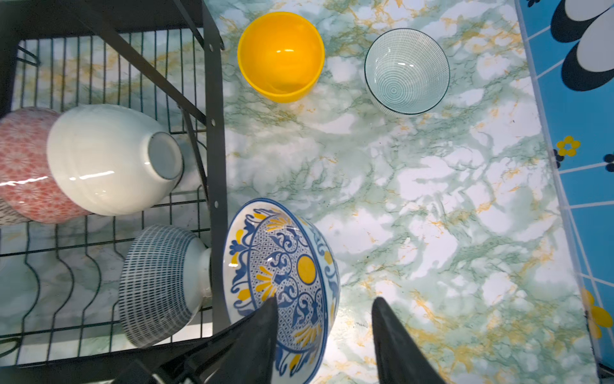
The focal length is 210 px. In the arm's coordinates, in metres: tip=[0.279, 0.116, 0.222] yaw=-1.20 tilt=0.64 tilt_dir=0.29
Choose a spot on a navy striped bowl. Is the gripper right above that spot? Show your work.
Navy striped bowl: at (159, 285)
Where the gripper would land: (311, 253)
Gap right in the picture ≈ -0.140 m
Gap up in the picture ≈ -0.016 m
Picture right, in the arm's axes = (cos(yaw), sin(yaw)) = (cos(-1.20), sin(-1.20)) = (0.362, -0.932)
Picture up, in the arm's axes = (-sin(yaw), cos(yaw)) = (0.932, 0.362)
Move = gap right × picture right + gap up × picture up = -0.140 × (0.362, -0.932) + (-0.016) × (0.932, 0.362) = (-0.066, 0.125) m
Goal = tip + move = (0.279, 0.116) + (-0.066, 0.125) = (0.213, 0.241) m
Distance to move = √((-0.066)² + 0.125²) = 0.141 m
Lined up (within 0.02 m)? 0.141 ≥ 0.02, so no
